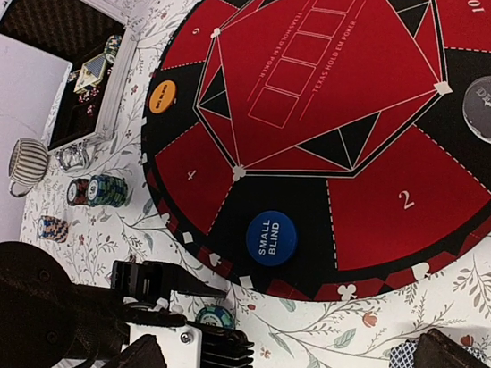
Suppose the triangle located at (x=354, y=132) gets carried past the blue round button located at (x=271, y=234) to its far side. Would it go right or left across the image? Left
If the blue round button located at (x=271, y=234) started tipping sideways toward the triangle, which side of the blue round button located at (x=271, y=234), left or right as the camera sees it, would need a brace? Right
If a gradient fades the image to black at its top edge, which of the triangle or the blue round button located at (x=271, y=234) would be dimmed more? The triangle
